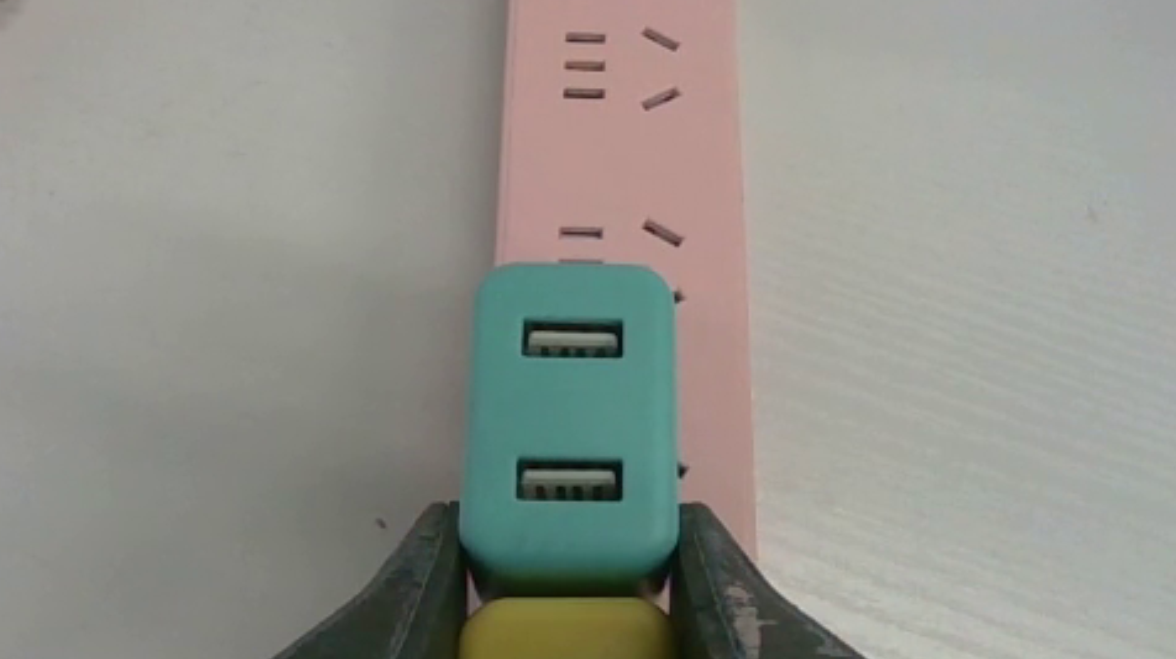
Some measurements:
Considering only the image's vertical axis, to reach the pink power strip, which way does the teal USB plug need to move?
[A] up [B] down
A
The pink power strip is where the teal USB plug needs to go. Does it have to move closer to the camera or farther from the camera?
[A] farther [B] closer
A
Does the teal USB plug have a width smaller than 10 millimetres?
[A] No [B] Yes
A
